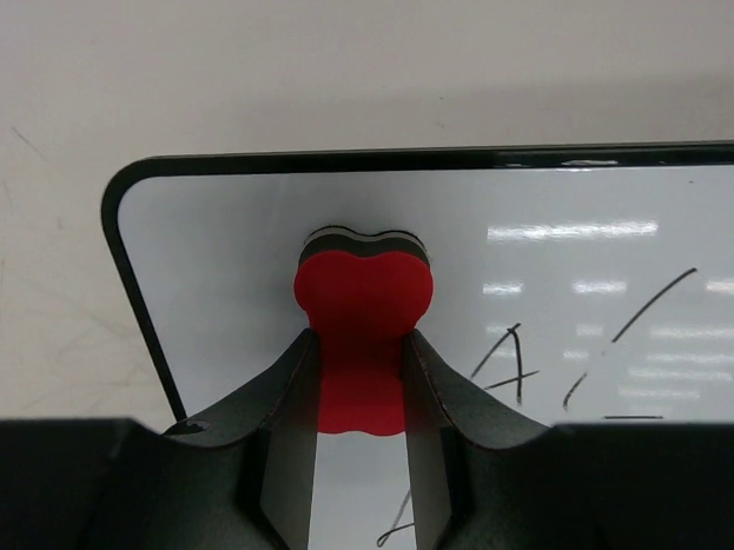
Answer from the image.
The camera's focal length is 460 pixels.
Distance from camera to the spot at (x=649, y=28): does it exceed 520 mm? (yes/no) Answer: no
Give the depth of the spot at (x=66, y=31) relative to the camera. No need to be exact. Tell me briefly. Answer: Somewhere near 352 mm.
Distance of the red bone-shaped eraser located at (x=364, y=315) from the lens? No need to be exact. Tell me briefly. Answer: The red bone-shaped eraser located at (x=364, y=315) sits about 131 mm away.
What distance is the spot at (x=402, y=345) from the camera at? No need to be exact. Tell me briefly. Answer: Its depth is about 137 mm.
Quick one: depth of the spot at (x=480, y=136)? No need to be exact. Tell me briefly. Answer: Depth: 307 mm.
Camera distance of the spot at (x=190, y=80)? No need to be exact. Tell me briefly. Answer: Its depth is about 338 mm.
